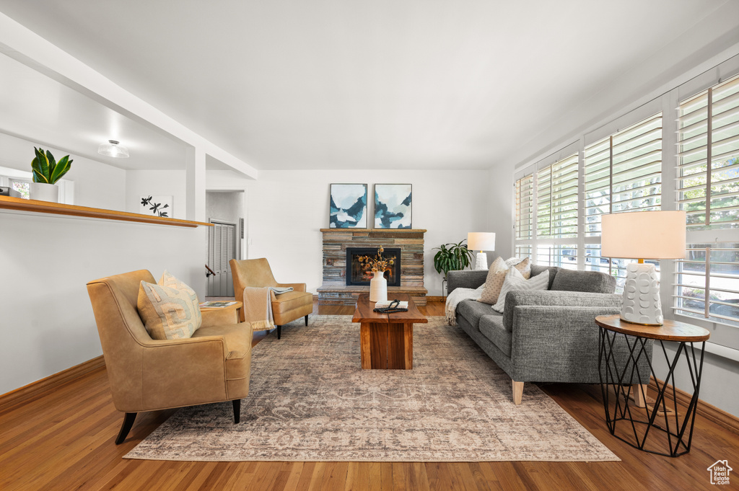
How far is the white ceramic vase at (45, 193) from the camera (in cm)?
223.0
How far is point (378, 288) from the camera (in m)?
3.318
